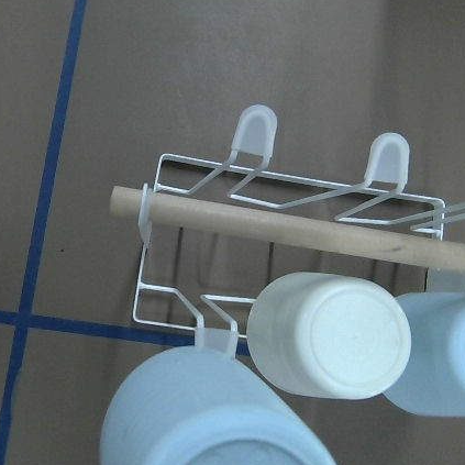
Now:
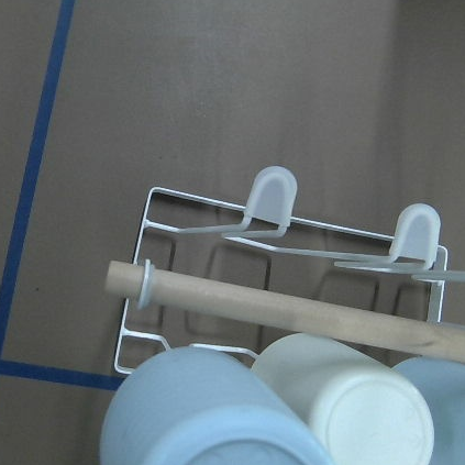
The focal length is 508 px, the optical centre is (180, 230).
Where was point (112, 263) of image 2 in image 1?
[115, 188]
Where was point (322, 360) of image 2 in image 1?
[311, 281]
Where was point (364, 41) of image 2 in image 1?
[357, 12]
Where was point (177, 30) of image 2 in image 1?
[181, 12]
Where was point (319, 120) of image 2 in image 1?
[317, 87]
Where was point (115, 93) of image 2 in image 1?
[127, 72]
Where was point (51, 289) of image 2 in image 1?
[74, 250]
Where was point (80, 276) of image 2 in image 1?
[100, 238]
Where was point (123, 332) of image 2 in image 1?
[140, 286]
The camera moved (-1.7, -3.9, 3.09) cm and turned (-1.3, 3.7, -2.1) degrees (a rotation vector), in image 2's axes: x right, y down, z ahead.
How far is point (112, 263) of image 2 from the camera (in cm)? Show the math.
In image 1: (115, 188)
Lens distortion: small
With the camera's turn undone = (115, 188) rotated by (1.3, -3.7, 2.1) degrees = (83, 173)
Parallax in y = 173 - 263 = -90 px
Pixels from centre = 173 - 230 = -57 px
Depth = (focal length · move down - pixels from centre · move ahead) / parallax = (508 · (-3.9) - (-57) · 3.09) / (-90) = (-1981.2 - (-176.13)) / (-90) = -1805.07 / (-90) = 20.1 cm
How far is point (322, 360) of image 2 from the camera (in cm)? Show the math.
In image 1: (311, 281)
Lens distortion: small
With the camera's turn undone = (311, 281) rotated by (1.3, -3.7, 2.1) degrees = (275, 273)
Parallax in y = 273 - 360 = -87 px
Pixels from centre = 273 - 230 = 43 px
Depth = (focal length · move down - pixels from centre · move ahead) / parallax = (508 · (-3.9) - 43 · 3.09) / (-87) = (-1981.2 - 132.87) / (-87) = -2114.07 / (-87) = 24.3 cm
